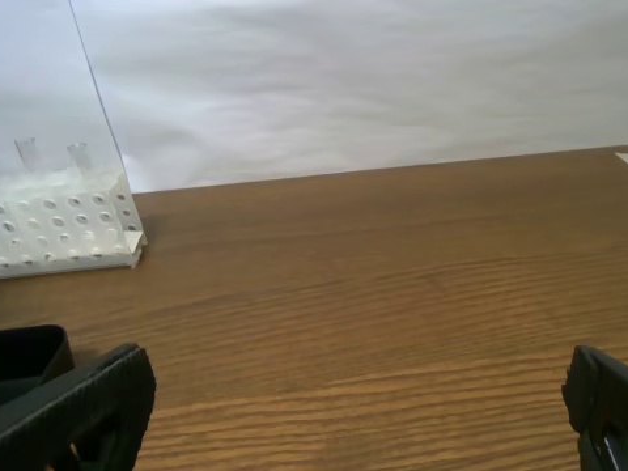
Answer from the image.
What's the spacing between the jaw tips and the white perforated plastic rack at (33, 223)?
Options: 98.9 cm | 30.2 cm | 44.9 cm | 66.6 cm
44.9 cm
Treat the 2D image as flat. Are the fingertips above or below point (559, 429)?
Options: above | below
above
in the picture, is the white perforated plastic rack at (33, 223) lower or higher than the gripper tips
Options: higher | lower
higher
